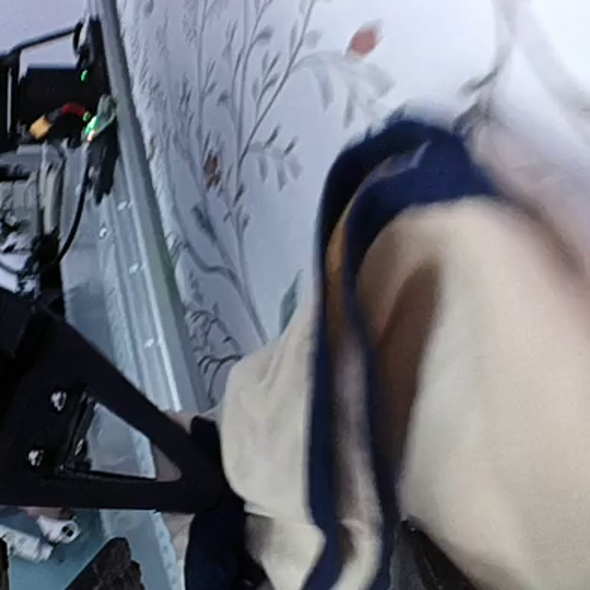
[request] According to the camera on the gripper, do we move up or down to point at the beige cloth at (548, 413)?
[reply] up
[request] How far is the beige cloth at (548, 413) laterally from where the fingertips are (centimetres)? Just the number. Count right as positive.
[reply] 4.1
